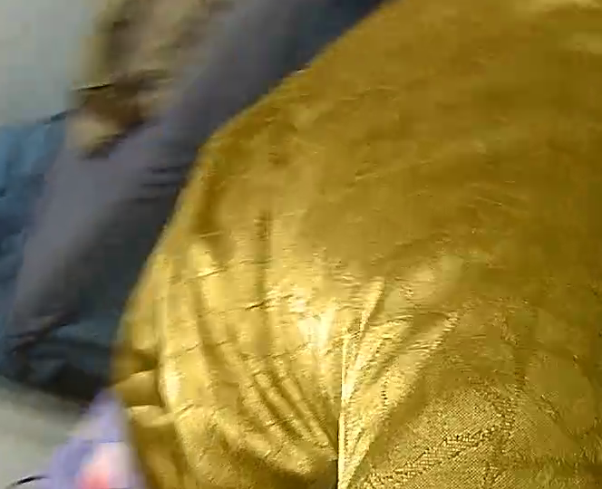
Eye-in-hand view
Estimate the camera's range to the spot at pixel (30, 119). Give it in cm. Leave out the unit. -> 197.8
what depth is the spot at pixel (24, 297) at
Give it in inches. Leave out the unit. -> 57.4
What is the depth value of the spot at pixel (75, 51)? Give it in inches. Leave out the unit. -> 68.3
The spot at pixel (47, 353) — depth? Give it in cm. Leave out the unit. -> 156.2
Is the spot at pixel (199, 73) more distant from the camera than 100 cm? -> no
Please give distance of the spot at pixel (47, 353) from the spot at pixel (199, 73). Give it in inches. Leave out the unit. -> 38.3
